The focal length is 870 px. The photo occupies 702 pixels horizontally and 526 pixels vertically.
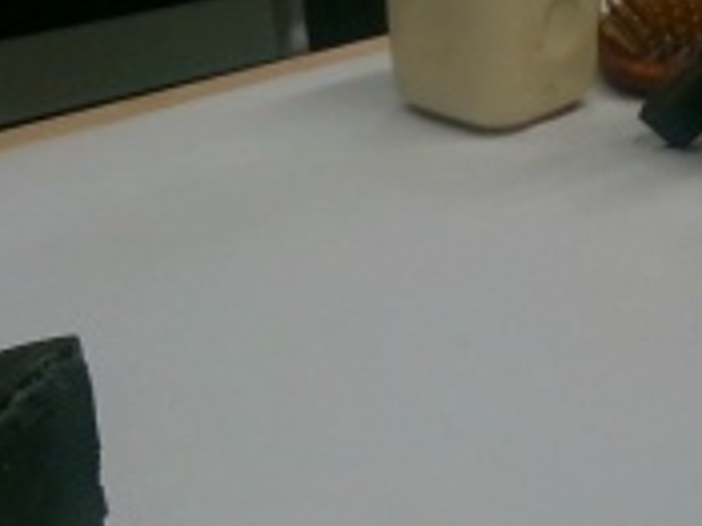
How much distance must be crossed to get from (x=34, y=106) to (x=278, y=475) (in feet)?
5.532

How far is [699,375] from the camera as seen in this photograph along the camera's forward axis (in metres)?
0.237

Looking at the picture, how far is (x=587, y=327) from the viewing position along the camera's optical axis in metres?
0.265

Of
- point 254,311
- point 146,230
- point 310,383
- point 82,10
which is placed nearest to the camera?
point 310,383

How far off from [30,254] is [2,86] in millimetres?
1504

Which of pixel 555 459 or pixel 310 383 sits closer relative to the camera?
pixel 555 459

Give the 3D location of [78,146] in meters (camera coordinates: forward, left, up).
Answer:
(0.452, 0.133, 0.056)

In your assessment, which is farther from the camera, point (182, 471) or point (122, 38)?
point (122, 38)

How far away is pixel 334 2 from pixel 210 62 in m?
0.317

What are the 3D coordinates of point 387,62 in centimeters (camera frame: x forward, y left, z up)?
(54.0, -2.3, 12.0)

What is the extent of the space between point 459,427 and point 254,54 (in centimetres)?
180.2

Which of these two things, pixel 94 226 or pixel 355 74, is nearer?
pixel 94 226

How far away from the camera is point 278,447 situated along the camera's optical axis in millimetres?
228

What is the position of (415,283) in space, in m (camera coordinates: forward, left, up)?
(0.299, -0.022, -0.007)

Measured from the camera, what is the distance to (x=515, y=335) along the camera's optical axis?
10.40 inches

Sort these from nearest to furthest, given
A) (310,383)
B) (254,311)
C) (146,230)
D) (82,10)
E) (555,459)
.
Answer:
(555,459)
(310,383)
(254,311)
(146,230)
(82,10)

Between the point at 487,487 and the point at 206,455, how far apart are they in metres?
0.074

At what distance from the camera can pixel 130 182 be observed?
1.320 feet

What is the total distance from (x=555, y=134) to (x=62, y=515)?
14.19 inches

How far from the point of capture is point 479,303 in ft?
0.926

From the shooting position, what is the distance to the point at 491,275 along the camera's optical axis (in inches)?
11.78

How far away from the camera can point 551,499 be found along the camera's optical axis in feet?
0.657

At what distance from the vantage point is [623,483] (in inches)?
7.95
